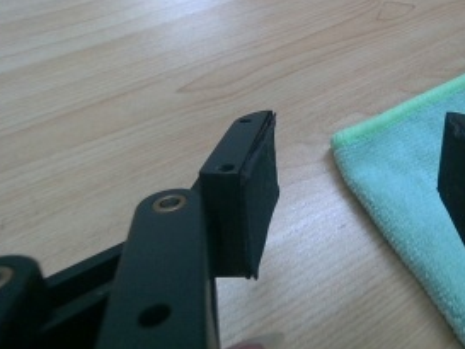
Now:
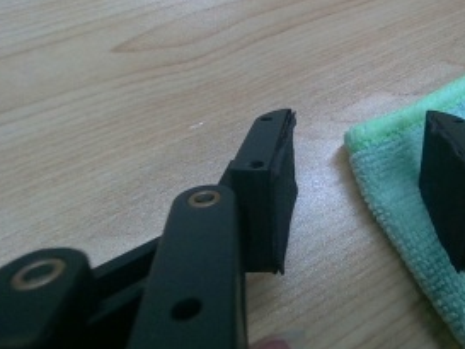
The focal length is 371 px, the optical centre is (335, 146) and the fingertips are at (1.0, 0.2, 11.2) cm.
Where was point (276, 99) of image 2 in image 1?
[285, 119]
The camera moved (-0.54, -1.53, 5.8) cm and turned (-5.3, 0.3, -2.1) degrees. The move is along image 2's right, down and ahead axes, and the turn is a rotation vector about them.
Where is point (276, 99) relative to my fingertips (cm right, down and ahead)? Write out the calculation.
Match in image 1: (285, 119)
Lens distortion: small
With the camera's turn undone = (285, 119) rotated by (5.3, -0.3, 2.1) degrees = (284, 82)
Disparity in y = 82 - 99 = -17 px
Pixels from centre = 82 - 146 = -64 px
Depth = (focal length * move down - pixels from centre * move ahead) / disparity = (371 * (-1.53) - (-64) * 5.8) / (-17) = (-567.63 - (-371.2)) / (-17) = -196.43 / (-17) = 11.6 cm
Right of the camera = (x - centre x) * depth / focal length = (276 - 335) * 11.6 / 371 = -1.8 cm
Down from the camera = (y - centre y) * depth / focal length = (99 - 146) * 11.6 / 371 = -1.5 cm
From the fingertips = (right, down, depth) - fingertips = (-1.8, -1.5, 11.6) - (1.0, 0.2, 11.2) = (-2.8, -1.7, 0.4) cm
If I closed now, would that point be between the fingertips? maybe
